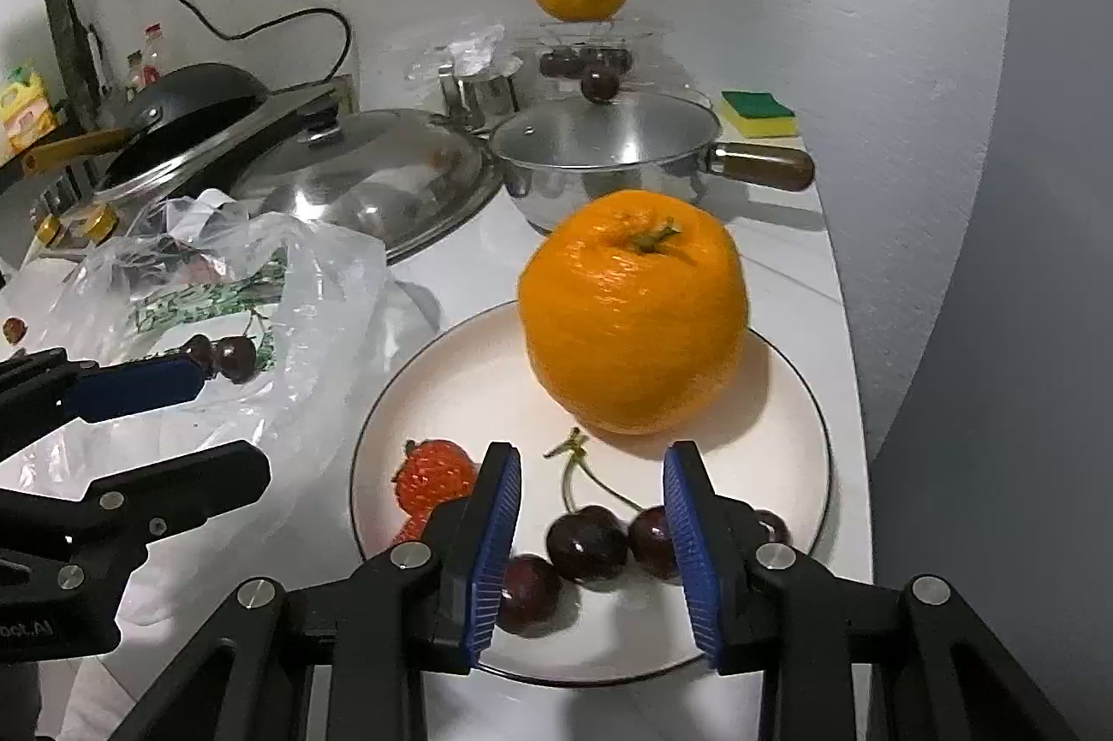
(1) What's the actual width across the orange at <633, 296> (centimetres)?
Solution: 8.0 cm
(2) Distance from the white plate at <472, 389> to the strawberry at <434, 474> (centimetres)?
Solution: 7.1 cm
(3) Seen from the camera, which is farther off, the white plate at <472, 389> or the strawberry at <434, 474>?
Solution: The white plate
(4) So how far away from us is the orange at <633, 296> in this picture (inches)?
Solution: 6.6 in
